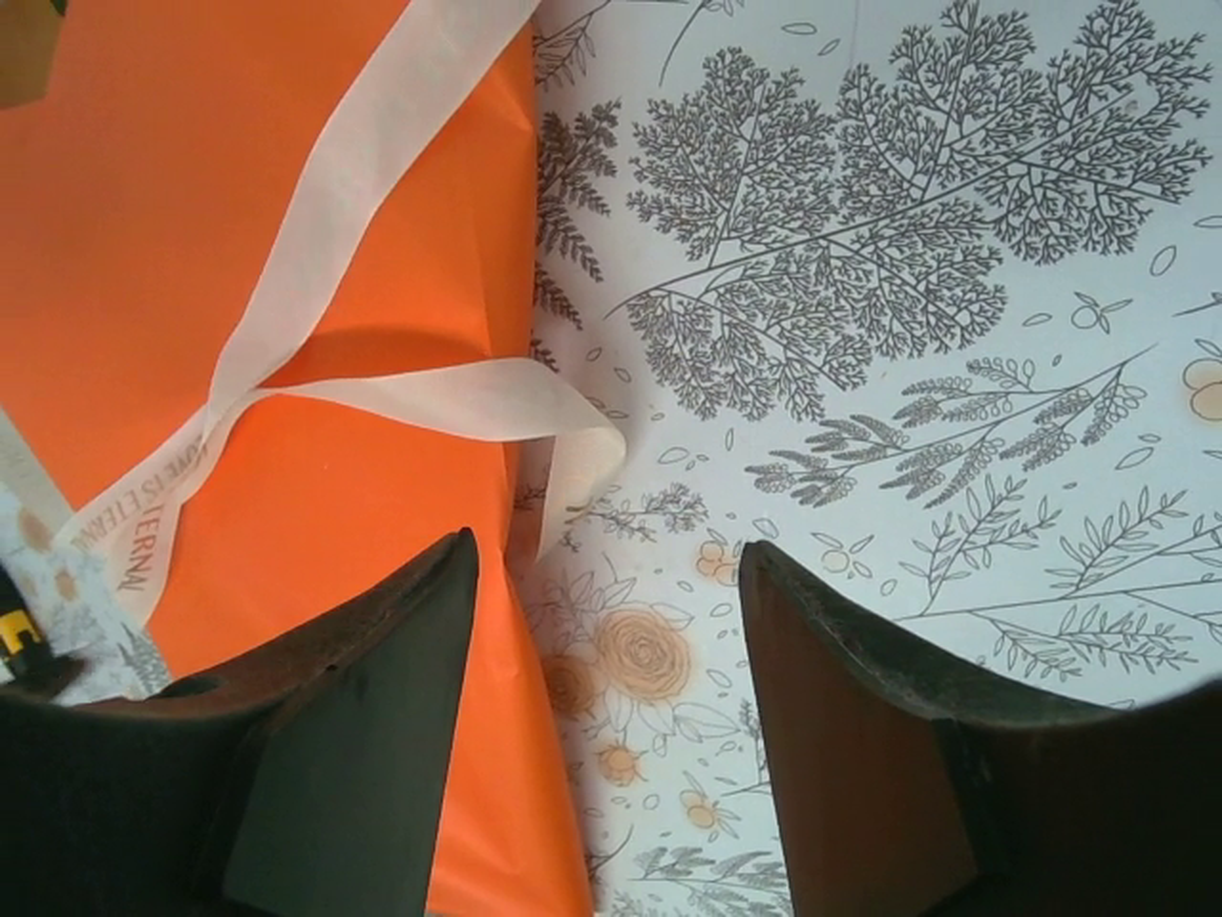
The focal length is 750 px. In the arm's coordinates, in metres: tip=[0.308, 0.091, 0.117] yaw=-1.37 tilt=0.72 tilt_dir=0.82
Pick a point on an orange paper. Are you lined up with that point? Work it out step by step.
Orange paper: at (155, 163)
Spot straight below the gripper: (760, 429)
Gap right in the image ≈ -0.185 m
Gap up in the image ≈ 0.080 m
Image right, in the arm's axes = (cos(yaw), sin(yaw)) = (cos(-1.37), sin(-1.37)) = (0.199, -0.980)
Image up, in the arm's axes = (-sin(yaw), cos(yaw)) = (0.980, 0.199)
Move = gap right × image right + gap up × image up = -0.185 × (0.199, -0.980) + 0.080 × (0.980, 0.199) = (0.042, 0.197) m
Goal = tip + move = (0.308, 0.091) + (0.042, 0.197) = (0.350, 0.288) m
Distance to move = √(0.042² + 0.197²) = 0.201 m
Lined up (within 0.02 m)? 0.201 ≥ 0.02, so no
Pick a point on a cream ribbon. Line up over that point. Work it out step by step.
Cream ribbon: at (443, 42)
Spot straight below the gripper: (760, 429)
Gap right in the image ≈ -0.078 m
Gap up in the image ≈ 0.108 m
Image right, in the arm's axes = (cos(yaw), sin(yaw)) = (cos(-1.37), sin(-1.37)) = (0.199, -0.980)
Image up, in the arm's axes = (-sin(yaw), cos(yaw)) = (0.980, 0.199)
Move = gap right × image right + gap up × image up = -0.078 × (0.199, -0.980) + 0.108 × (0.980, 0.199) = (0.090, 0.098) m
Goal = tip + move = (0.308, 0.091) + (0.090, 0.098) = (0.398, 0.189) m
Distance to move = √(0.090² + 0.098²) = 0.133 m
Lined up already (within 0.02 m)? 0.133 ≥ 0.02, so no
